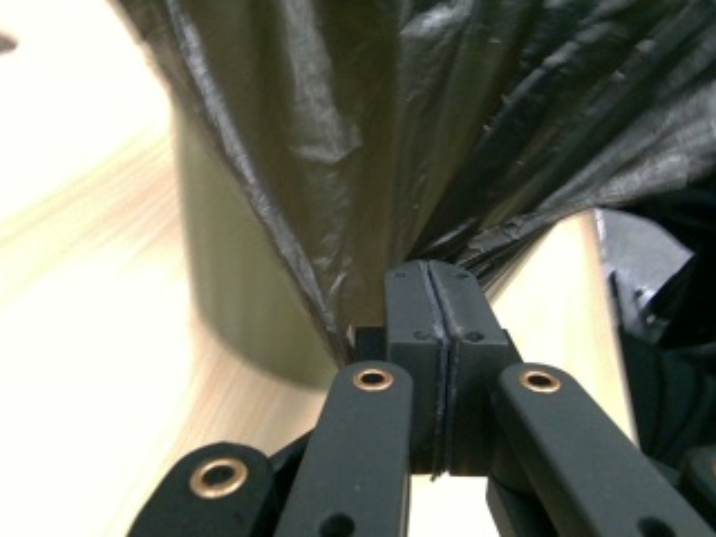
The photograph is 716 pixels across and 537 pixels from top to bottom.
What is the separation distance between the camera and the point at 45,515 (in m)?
0.173

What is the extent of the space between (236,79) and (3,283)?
0.190 meters

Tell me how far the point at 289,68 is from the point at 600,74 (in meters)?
0.083

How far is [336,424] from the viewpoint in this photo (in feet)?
0.203

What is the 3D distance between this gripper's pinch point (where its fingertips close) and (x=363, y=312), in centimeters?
4.2

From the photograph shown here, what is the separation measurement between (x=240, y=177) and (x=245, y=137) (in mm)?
11

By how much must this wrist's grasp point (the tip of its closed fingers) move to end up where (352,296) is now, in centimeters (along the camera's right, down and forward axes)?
(-1.7, 0.1, 3.8)

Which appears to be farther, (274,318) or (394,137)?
(274,318)

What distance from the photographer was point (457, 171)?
142mm

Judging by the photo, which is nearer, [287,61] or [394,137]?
[287,61]

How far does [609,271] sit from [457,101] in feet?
5.405

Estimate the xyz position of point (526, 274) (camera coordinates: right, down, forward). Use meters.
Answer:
(0.120, 0.004, 0.338)

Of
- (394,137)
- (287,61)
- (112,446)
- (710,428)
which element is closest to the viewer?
(287,61)

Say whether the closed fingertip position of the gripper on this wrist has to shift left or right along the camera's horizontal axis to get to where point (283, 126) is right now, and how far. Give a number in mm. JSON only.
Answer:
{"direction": "left", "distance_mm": 36}

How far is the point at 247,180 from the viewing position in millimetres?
141

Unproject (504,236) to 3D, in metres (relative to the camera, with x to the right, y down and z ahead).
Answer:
(0.044, -0.010, 0.143)

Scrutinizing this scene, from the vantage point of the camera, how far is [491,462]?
0.079m

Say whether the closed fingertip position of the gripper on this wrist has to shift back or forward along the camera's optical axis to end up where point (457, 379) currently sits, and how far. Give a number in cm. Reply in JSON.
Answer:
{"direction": "back", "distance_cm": 3.3}

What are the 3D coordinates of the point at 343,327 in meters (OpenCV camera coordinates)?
(-0.004, 0.018, 0.151)

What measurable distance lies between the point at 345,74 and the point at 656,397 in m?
0.434

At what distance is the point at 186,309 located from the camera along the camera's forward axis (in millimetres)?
250

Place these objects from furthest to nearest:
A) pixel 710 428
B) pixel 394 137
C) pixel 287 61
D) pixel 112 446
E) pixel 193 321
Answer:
1. pixel 710 428
2. pixel 193 321
3. pixel 112 446
4. pixel 394 137
5. pixel 287 61

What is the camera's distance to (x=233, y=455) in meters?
0.060

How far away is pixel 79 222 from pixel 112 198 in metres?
0.028

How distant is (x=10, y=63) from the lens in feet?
1.242

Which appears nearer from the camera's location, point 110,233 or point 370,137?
point 370,137

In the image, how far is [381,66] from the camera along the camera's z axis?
0.372 ft
